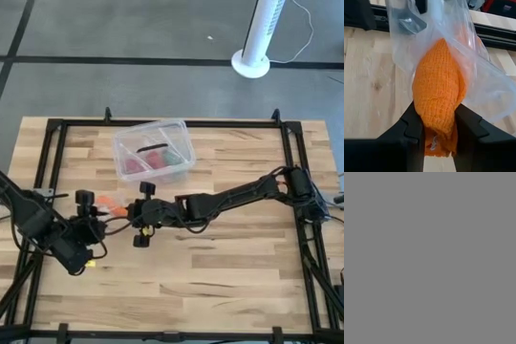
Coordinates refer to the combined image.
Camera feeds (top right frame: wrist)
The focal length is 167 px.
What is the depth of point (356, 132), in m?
0.229
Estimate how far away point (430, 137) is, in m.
0.082
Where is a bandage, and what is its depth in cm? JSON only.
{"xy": [438, 90], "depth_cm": 8.5}
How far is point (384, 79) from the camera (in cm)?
29.7
